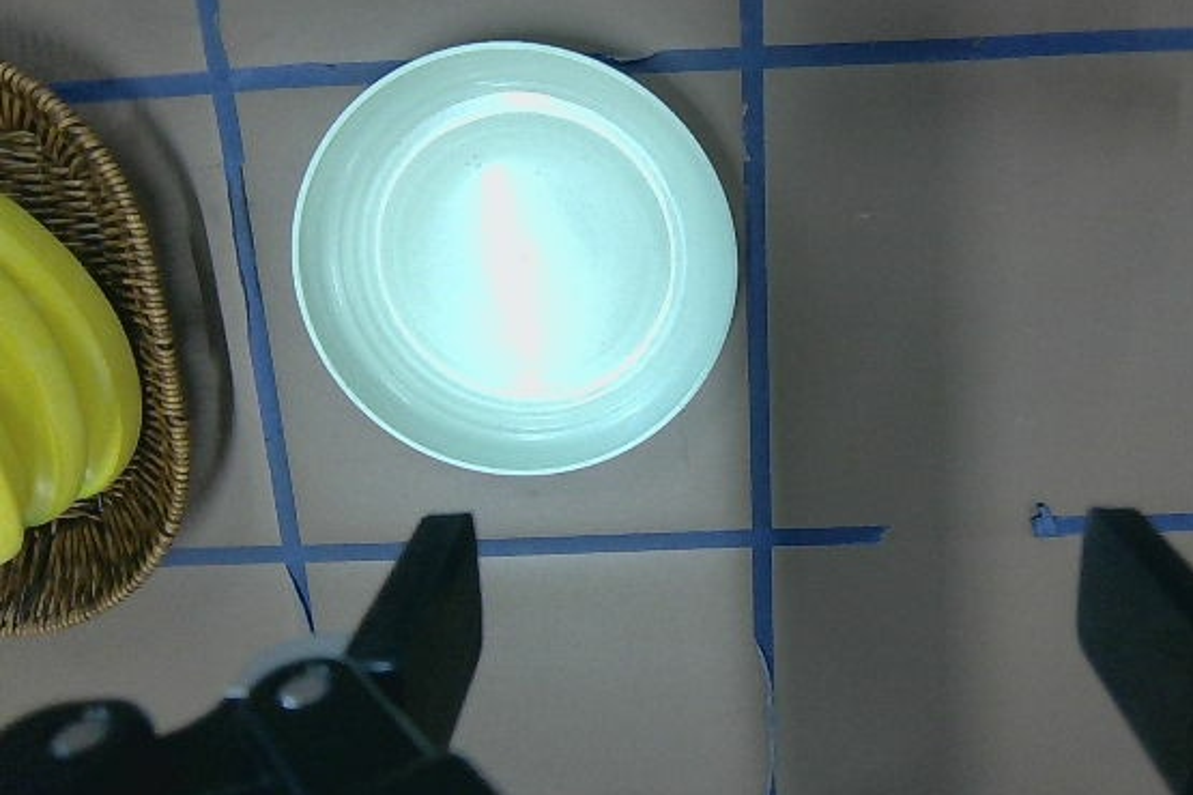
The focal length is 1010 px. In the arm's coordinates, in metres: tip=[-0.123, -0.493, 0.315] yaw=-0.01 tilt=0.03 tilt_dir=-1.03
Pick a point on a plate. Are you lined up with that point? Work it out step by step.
Plate: at (512, 235)
Going straight down, the gripper lands at: (735, 231)
Gap right in the picture ≈ -0.101 m
Gap up in the picture ≈ -0.002 m
Picture right, in the arm's axes = (cos(yaw), sin(yaw)) = (cos(-0.01), sin(-0.01)) = (1.000, -0.010)
Picture up, in the arm's axes = (-sin(yaw), cos(yaw)) = (0.010, 1.000)
Move = gap right · picture right + gap up · picture up = -0.101 · (1.000, -0.010) + (-0.002) · (0.010, 1.000) = (-0.101, -0.001) m
Target = tip + move = (-0.123, -0.493) + (-0.101, -0.001) = (-0.224, -0.494) m
Distance to move = √((-0.101)² + (-0.001)²) = 0.101 m
Lined up (within 0.02 m)? 0.101 ≥ 0.02, so no
